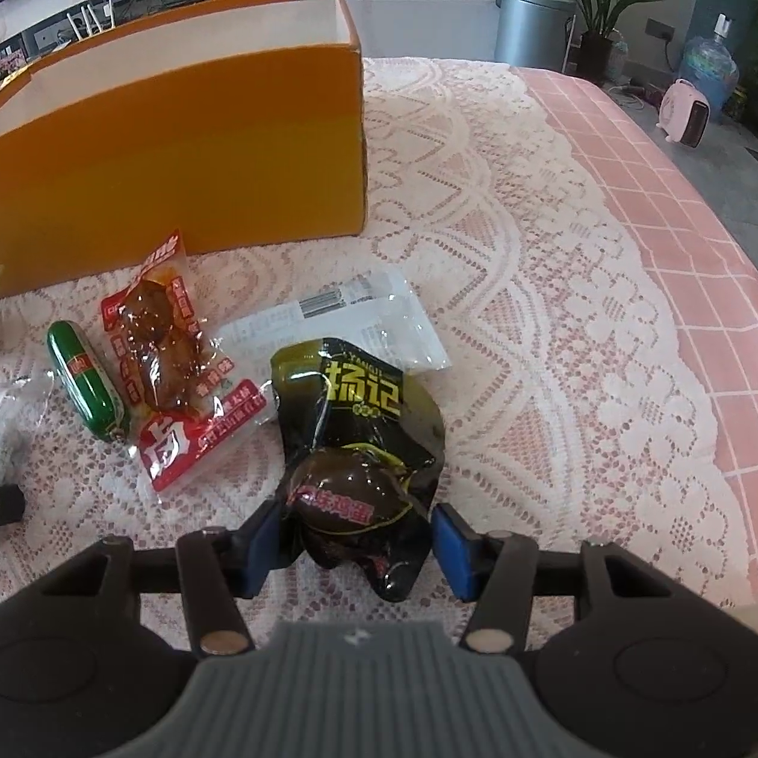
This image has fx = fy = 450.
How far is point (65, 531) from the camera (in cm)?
16.9
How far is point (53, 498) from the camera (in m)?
0.177
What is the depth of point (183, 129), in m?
0.168
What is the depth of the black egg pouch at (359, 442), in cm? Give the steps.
True size ≈ 7.4 cm
Endpoints: (354, 346), (368, 580)
Size in the image = √((368 - 354)² + (580 - 346)²) = 234 px
Distance = focal length × true size / size in the image = 450 × 7.4 / 234 = 14.2 cm
